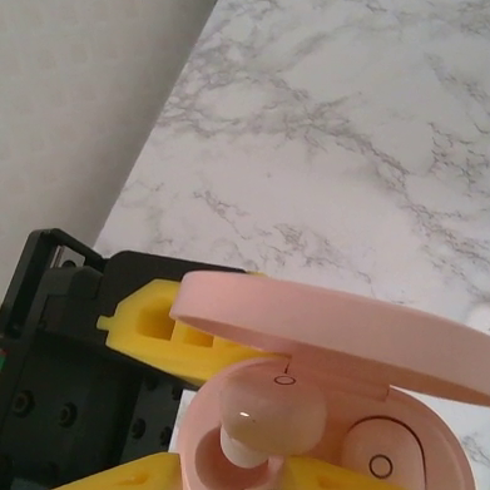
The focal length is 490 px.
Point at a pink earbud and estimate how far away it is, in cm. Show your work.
Position in the image: (273, 412)
Edge pixels: (221, 416), (326, 416)
Span in the image = 326 - 221 = 105 px
Actual span ≈ 2.1 cm
Depth = focal length * actual span / span in the image = 490 * 2.1 / 105 = 9.8 cm
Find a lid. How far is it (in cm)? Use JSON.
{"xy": [371, 341], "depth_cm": 7.5}
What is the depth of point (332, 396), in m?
0.103
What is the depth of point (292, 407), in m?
0.093
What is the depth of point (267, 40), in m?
0.639
